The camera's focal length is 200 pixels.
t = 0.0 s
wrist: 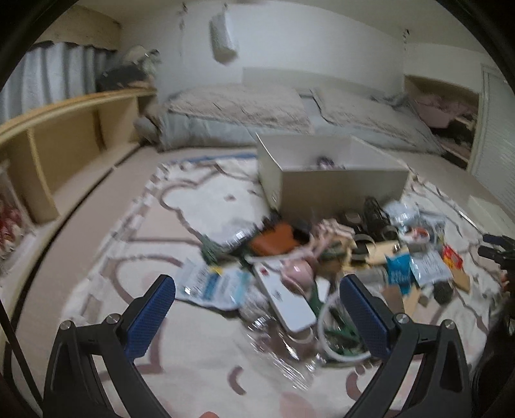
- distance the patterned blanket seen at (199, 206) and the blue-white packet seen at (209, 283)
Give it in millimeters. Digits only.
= 207
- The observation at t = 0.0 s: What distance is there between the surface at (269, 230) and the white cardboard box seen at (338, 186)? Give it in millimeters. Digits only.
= 147
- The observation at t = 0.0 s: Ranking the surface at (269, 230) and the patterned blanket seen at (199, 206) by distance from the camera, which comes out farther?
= patterned blanket seen at (199, 206)
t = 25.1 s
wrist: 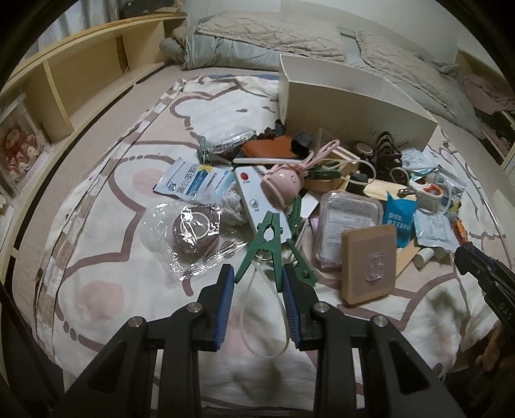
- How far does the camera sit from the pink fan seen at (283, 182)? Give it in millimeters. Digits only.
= 195
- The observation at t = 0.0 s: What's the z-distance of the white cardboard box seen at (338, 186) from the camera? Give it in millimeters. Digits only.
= 320
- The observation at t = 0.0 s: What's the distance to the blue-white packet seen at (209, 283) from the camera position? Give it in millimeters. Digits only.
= 240
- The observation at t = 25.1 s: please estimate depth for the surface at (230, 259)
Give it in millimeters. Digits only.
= 191
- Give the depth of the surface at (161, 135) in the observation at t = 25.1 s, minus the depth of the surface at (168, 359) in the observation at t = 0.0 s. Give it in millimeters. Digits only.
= 152
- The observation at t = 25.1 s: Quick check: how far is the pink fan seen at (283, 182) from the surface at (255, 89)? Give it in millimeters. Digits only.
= 409
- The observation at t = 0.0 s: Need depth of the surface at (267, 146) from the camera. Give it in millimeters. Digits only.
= 519
